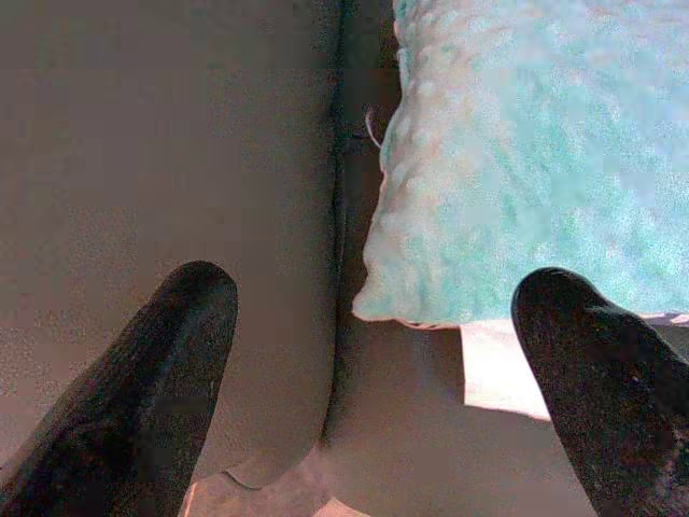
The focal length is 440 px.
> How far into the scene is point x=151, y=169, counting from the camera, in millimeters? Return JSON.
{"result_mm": 162}
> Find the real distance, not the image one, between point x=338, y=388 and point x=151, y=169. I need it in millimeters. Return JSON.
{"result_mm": 142}
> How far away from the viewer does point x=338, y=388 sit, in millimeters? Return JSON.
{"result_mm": 233}
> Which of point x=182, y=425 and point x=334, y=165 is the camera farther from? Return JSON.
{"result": "point x=334, y=165"}
